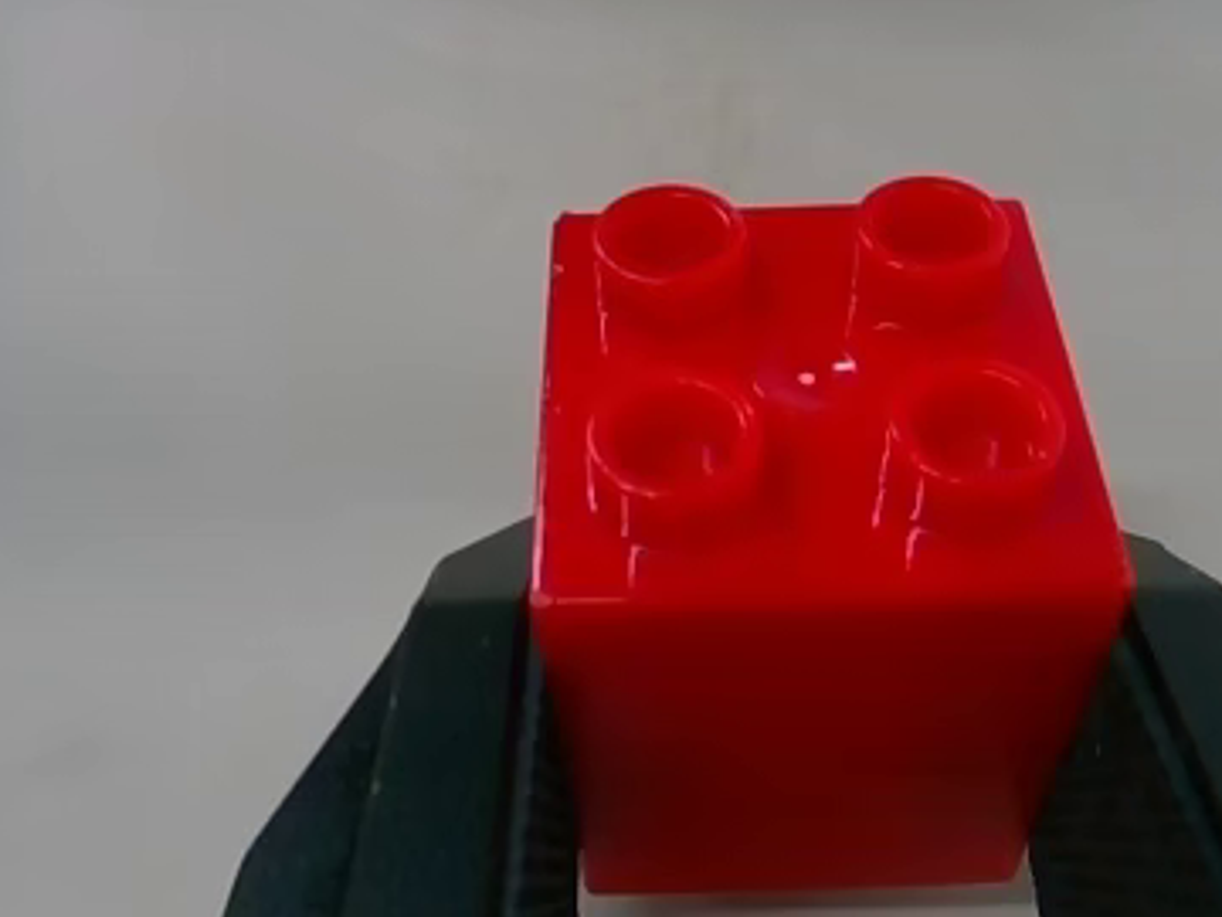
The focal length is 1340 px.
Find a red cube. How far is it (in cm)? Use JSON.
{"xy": [829, 558], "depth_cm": 7.0}
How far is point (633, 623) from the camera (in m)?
0.07
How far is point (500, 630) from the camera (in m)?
0.07
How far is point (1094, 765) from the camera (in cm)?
7.4
